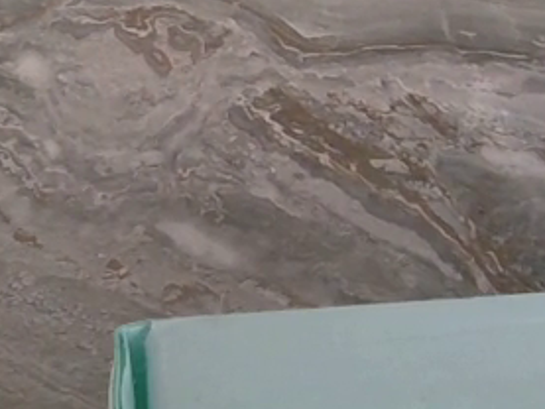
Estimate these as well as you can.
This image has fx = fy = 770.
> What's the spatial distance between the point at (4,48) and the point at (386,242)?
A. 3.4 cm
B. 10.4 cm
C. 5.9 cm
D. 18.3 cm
D. 18.3 cm
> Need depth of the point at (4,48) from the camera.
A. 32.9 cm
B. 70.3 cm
A. 32.9 cm
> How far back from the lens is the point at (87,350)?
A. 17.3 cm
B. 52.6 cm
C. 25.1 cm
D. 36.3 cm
C. 25.1 cm
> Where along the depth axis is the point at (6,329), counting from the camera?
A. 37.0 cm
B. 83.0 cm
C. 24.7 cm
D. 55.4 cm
C. 24.7 cm
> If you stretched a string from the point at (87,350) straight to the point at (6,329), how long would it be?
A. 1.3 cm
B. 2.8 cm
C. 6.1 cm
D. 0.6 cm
B. 2.8 cm
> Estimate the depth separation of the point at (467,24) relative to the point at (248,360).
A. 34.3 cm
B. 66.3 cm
A. 34.3 cm
